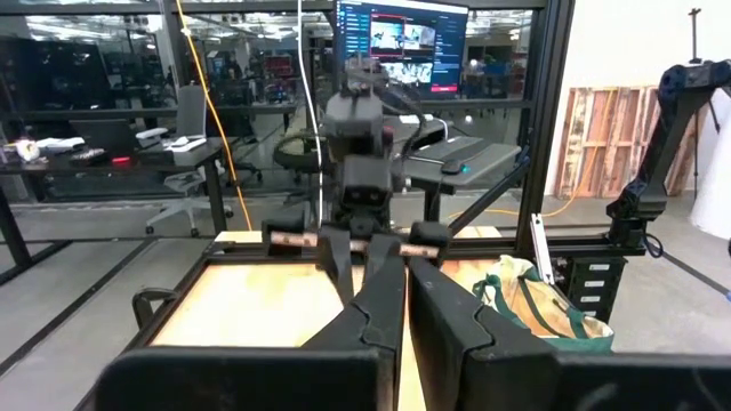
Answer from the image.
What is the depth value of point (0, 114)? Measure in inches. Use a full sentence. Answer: The depth of point (0, 114) is 130.8 in.
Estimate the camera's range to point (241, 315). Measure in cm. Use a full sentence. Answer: In camera coordinates, point (241, 315) has a depth of 67.3 cm.
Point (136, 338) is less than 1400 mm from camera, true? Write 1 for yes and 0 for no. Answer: 1
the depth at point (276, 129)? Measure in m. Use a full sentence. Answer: In camera coordinates, point (276, 129) has a depth of 3.513 m.
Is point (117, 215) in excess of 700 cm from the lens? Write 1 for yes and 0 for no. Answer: 0
